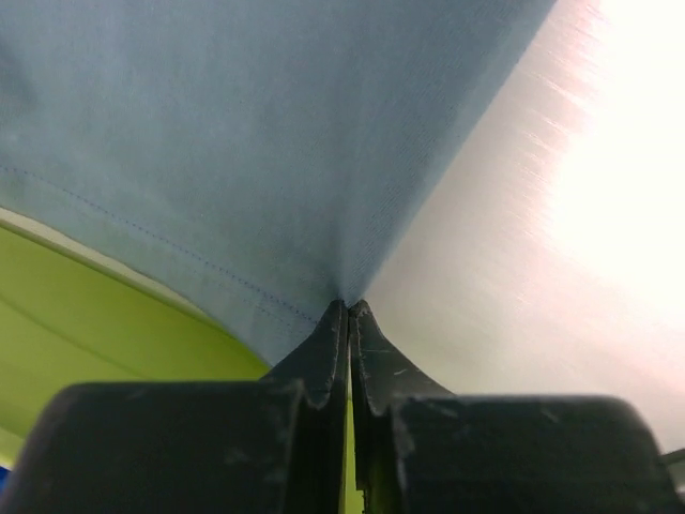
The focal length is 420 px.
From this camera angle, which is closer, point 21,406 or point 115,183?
point 21,406

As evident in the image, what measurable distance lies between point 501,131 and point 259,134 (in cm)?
6.8

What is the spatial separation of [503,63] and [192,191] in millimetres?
103

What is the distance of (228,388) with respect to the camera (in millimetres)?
34

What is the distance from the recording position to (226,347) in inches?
6.82

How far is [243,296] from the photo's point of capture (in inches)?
6.46

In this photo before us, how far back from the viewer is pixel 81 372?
0.140 m

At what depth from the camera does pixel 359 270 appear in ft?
0.452

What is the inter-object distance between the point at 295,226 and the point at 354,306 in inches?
1.28

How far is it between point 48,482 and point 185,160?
120mm

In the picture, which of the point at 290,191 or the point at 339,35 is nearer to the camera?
the point at 339,35

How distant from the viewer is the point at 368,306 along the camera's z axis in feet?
0.452

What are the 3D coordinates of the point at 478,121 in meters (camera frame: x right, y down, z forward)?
(0.031, -0.032, 0.098)

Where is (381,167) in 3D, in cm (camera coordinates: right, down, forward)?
(0.9, -2.5, 11.7)

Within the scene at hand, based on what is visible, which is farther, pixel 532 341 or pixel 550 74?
pixel 532 341

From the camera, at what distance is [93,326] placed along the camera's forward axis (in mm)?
158

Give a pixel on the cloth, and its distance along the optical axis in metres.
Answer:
(267, 130), 0.122 metres

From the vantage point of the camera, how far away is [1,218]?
7.27 inches
